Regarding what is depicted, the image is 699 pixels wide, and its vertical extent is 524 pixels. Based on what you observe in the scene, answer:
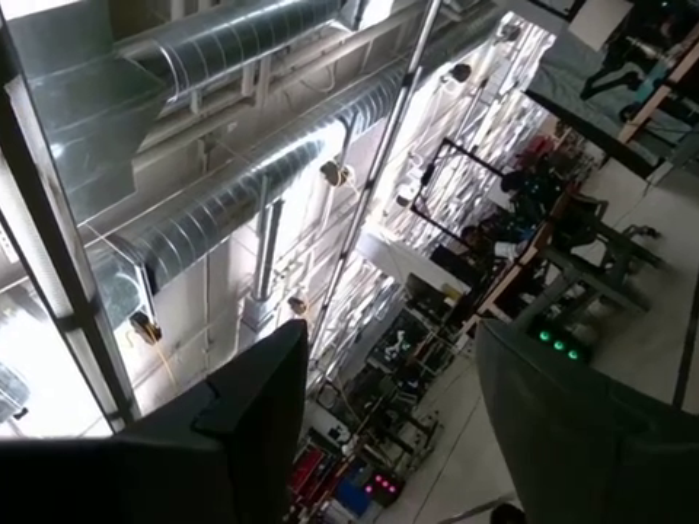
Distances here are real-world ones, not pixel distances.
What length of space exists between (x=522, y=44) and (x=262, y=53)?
3680 millimetres

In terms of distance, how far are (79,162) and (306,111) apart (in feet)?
8.13

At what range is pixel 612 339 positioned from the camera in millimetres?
3360

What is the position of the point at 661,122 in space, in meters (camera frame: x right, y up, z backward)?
(1.902, 0.847, -2.837)

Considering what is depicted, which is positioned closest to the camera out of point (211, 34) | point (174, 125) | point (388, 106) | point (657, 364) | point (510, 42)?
point (211, 34)

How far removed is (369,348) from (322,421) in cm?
99.2

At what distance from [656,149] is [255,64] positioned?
2698mm

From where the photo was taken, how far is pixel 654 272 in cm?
343.8

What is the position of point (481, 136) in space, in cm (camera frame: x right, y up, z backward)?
(146.3, 140.0, -522.8)

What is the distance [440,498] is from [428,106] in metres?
4.09

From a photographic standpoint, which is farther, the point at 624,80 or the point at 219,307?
the point at 219,307

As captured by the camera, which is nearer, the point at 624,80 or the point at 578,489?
the point at 578,489

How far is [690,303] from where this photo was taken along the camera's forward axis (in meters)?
2.68

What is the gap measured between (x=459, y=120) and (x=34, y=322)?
440.9cm

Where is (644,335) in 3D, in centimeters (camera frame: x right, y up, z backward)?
(187.1, -46.7, -297.0)

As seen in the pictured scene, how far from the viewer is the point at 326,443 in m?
5.43

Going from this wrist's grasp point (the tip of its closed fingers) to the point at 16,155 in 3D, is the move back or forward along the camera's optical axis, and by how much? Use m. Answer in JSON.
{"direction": "forward", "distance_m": 1.308}

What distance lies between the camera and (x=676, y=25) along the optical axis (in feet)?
8.06

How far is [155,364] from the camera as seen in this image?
4.38m

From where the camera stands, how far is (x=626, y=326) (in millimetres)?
3279

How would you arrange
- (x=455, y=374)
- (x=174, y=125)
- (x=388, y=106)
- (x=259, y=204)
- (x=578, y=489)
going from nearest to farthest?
(x=578, y=489), (x=174, y=125), (x=259, y=204), (x=388, y=106), (x=455, y=374)

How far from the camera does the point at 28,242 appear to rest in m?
1.70

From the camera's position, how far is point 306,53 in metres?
3.79

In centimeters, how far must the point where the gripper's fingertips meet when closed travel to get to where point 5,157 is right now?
169.2

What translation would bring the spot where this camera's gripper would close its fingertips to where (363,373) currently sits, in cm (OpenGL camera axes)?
(15.0, -128.6, -545.0)

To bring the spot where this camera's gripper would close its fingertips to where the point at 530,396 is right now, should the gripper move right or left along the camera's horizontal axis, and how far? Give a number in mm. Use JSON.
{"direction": "right", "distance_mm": 19}

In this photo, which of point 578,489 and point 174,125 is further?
point 174,125
